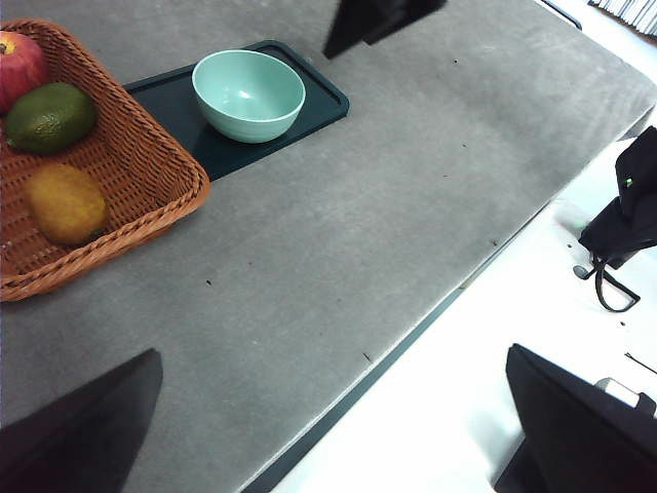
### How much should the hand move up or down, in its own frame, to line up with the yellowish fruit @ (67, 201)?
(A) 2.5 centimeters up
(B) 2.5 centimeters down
B

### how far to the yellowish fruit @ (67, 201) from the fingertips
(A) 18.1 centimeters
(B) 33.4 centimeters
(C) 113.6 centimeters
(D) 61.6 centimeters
B

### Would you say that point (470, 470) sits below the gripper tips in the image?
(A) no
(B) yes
B

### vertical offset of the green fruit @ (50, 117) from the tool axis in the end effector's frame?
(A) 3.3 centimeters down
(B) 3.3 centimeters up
B

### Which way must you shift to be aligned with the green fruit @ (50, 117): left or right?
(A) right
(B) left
B

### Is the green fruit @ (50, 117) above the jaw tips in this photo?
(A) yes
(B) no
A

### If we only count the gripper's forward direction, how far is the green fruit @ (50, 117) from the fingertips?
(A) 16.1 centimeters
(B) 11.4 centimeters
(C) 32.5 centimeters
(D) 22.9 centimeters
C

